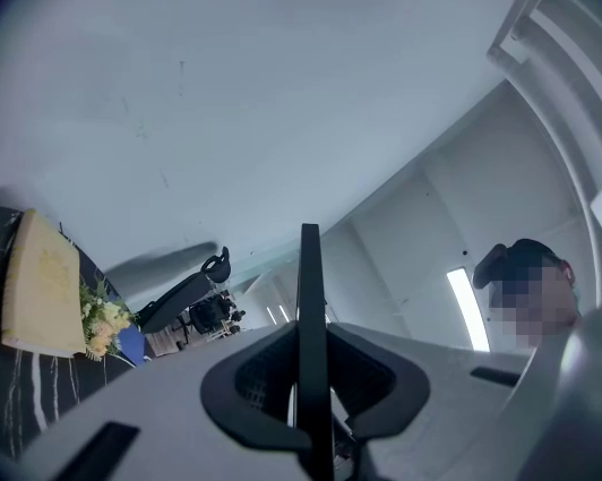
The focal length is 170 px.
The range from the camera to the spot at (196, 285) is 0.737 m.
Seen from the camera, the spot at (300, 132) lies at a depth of 0.462 m.
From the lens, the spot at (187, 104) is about 0.243 m away.
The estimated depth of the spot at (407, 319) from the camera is 2.625 m.
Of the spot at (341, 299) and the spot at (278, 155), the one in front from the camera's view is the spot at (278, 155).
